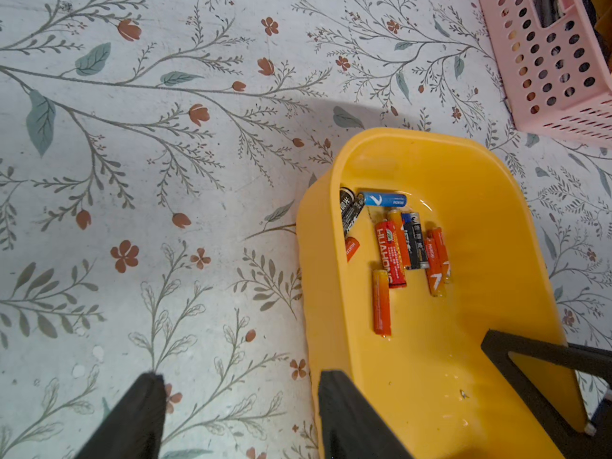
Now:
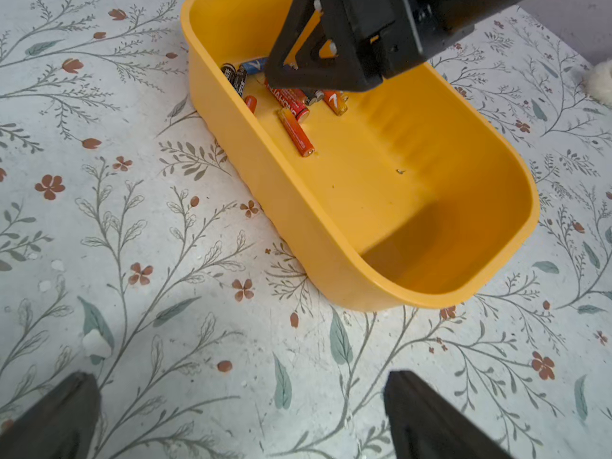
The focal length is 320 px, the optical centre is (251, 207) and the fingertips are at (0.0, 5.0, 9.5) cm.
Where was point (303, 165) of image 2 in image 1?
[369, 345]
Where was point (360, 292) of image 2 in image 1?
out of view
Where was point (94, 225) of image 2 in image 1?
[147, 321]
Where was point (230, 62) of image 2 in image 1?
[352, 182]
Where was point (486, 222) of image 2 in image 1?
out of view
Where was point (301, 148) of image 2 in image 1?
[377, 324]
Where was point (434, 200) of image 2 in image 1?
[481, 445]
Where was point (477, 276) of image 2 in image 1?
out of view
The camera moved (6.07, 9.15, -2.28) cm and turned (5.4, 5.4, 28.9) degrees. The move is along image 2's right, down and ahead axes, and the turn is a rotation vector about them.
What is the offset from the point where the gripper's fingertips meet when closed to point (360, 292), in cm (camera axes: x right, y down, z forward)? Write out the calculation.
Match in image 1: out of view, so can't triangulate
Depth ≈ 16.3 cm
Right of the camera ≈ 5.6 cm
Down from the camera ≈ 4.1 cm
From the fingertips = (right, down, depth) − fingertips = (5.6, 4.1, 16.3) − (0.0, 5.0, 9.5) = (5.6, -0.9, 6.8) cm
Between the fingers? no
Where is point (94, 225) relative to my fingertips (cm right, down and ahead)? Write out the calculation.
Match in image 1: (147, 321)
Lens distortion: small
Without the rotation = (147, 321) rotated by (-5.4, -5.4, -28.9) degrees = (190, 406)
Shift in y = 406 − 225 = 181 px
Pixels from centre = 406 − 207 = 199 px
Depth = (focal length × move down − pixels from centre × move ahead) / shift = (320 × 9.15 − 199 × (-2.28)) / 181 = (2928 − (-453.72)) / 181 = 3381.72 / 181 = 18.7 cm
Right of the camera = (x − centre x) × depth / focal length = (94 − 251) × 18.7 / 320 = -9.2 cm
Down from the camera = (y − centre y) × depth / focal length = (225 − 207) × 18.7 / 320 = 1.1 cm
From the fingertips = (right, down, depth) − fingertips = (-9.2, 1.1, 18.7) − (0.0, 5.0, 9.5) = (-9.2, -3.9, 9.2) cm
Between the fingers? no
